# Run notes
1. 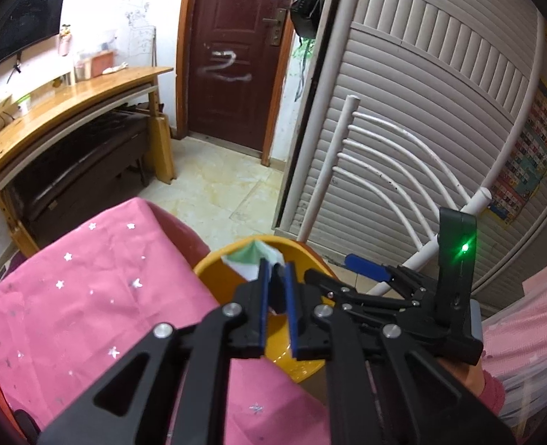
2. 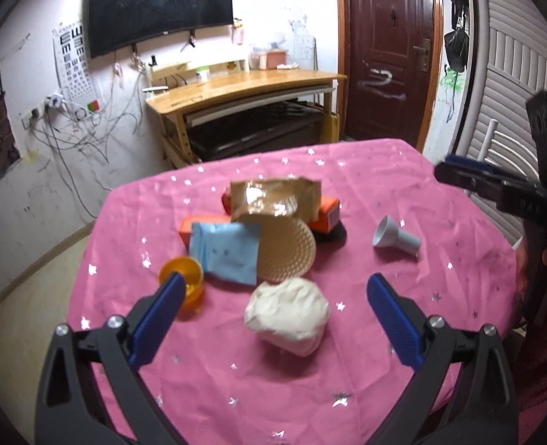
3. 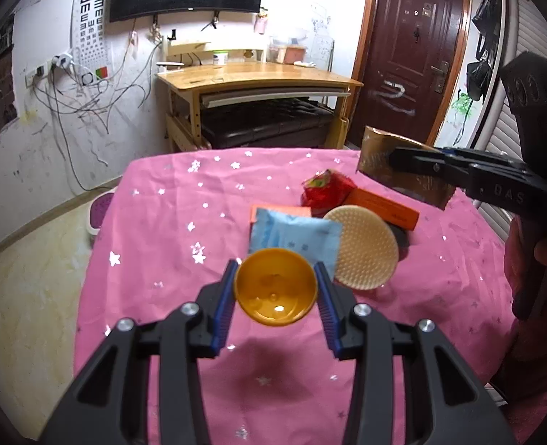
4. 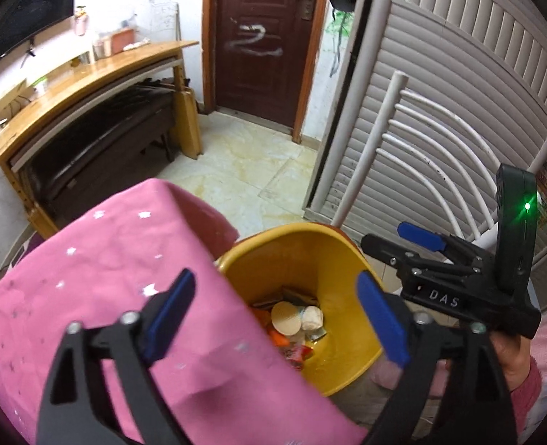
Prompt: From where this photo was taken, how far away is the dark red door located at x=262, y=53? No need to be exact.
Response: about 119 centimetres

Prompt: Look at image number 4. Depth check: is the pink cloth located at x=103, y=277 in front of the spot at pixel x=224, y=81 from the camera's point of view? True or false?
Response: true

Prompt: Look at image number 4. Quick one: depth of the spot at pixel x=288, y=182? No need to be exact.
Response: about 130 centimetres

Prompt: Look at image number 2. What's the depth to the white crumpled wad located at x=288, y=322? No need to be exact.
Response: about 13 centimetres

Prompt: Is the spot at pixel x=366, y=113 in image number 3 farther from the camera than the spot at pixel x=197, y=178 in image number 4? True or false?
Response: true

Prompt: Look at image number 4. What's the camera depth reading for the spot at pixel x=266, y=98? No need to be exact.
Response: about 145 centimetres

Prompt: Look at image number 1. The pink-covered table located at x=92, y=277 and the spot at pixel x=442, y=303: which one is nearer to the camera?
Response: the spot at pixel x=442, y=303

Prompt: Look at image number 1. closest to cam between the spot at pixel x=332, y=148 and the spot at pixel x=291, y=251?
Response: the spot at pixel x=291, y=251

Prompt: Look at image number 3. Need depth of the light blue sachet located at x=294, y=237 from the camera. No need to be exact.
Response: about 17 centimetres

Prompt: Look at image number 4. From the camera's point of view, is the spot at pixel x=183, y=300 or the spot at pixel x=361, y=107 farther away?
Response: the spot at pixel x=361, y=107

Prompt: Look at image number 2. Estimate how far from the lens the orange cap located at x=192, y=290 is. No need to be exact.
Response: about 17 centimetres

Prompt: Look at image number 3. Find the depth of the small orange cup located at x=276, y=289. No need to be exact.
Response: about 12 centimetres

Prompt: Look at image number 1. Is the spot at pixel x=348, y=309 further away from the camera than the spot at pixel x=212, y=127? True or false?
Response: false

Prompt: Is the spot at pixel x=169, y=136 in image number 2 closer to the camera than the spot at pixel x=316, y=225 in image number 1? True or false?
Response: false

